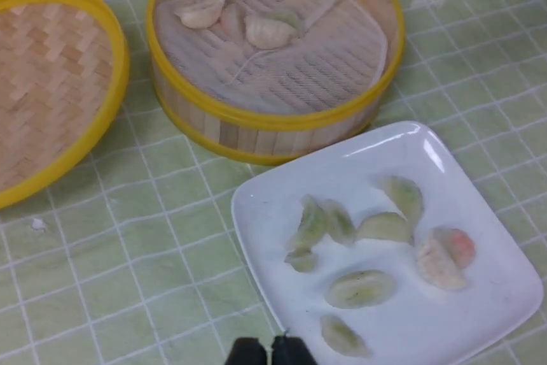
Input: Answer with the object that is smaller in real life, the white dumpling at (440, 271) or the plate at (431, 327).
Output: The white dumpling.
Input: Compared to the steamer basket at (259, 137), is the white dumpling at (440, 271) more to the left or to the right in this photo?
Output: Right.
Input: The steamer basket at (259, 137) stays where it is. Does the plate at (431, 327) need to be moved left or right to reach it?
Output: Left.
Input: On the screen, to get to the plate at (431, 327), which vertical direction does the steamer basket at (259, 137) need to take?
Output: Down.
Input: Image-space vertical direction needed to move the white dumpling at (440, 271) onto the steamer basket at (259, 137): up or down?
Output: Up.
